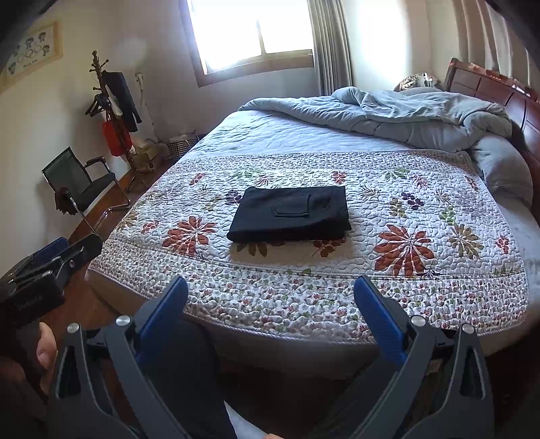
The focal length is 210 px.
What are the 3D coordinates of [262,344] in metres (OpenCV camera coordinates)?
(-0.019, 0.263, 0.385)

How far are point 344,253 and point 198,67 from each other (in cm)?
246.4

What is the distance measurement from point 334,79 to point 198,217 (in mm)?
1809

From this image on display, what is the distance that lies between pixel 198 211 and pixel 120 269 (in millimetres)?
339

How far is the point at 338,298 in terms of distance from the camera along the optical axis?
0.39 metres

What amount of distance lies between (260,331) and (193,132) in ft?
8.06

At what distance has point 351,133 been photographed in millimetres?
1012

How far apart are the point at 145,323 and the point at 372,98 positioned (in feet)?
4.53

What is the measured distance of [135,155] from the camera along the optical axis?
6.438 ft

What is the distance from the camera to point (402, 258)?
16.27 inches

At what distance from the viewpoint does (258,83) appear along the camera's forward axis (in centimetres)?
186.5

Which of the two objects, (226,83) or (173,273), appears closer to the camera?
(173,273)

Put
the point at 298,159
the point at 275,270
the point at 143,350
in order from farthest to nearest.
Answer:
the point at 298,159, the point at 275,270, the point at 143,350

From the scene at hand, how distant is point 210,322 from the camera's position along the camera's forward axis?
402 millimetres

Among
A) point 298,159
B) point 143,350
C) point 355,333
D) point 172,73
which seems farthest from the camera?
point 172,73

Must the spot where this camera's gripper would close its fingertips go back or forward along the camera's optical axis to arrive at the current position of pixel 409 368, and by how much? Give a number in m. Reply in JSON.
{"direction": "back", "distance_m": 0.089}

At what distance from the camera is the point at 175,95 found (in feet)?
6.72

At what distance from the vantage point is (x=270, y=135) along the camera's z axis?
1.15 m

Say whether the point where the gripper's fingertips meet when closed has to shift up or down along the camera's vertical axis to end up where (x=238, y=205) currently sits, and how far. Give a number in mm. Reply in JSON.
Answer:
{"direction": "up", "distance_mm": 87}

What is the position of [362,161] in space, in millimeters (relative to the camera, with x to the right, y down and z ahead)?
(372, -245, 767)

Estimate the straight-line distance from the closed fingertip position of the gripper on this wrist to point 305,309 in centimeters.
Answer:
29.7

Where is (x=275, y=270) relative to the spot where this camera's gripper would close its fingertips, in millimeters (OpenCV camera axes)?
(9, 77, 340)

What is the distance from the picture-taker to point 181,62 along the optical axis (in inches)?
68.22

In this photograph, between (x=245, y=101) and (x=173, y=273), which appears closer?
(x=173, y=273)

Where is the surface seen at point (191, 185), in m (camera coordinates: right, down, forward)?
(-0.337, -0.148, 0.819)

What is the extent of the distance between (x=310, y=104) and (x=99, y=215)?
7.783 feet

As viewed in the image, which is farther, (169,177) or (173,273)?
(169,177)
